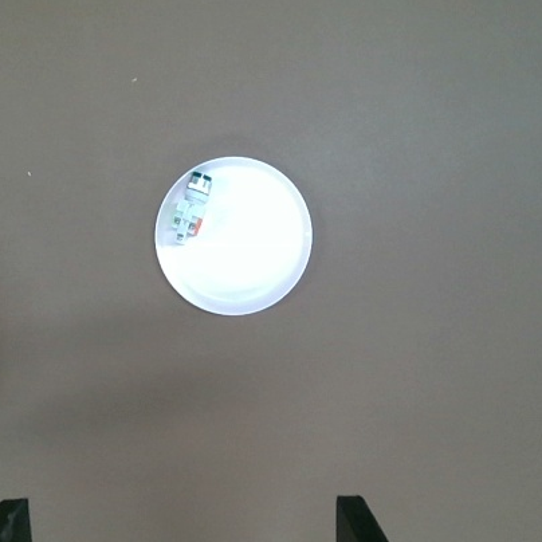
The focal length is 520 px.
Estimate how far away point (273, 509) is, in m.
0.680
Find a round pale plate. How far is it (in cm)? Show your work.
Location: (246, 259)
Endpoints: (154, 236), (311, 236)
Size in pixels = 311 - 154 = 157 px
Real size ~ 18.5 cm
Distance = focal length * real size / size in pixels = 520 * 18.5 / 157 = 61.3 cm
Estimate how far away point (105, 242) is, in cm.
63.2
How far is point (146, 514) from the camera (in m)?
0.688
